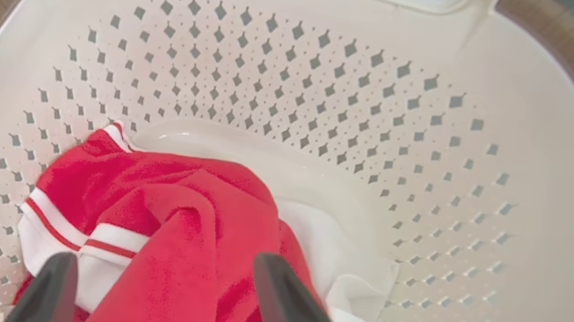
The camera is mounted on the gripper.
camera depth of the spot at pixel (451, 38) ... 18.1 cm
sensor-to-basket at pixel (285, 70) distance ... 21.7 cm
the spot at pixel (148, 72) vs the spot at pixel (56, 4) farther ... the spot at pixel (148, 72)
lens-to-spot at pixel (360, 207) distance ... 25.2 cm
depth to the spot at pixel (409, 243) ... 22.9 cm
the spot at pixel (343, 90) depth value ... 21.5 cm
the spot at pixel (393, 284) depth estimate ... 23.2 cm
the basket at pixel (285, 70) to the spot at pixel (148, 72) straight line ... 7.2 cm
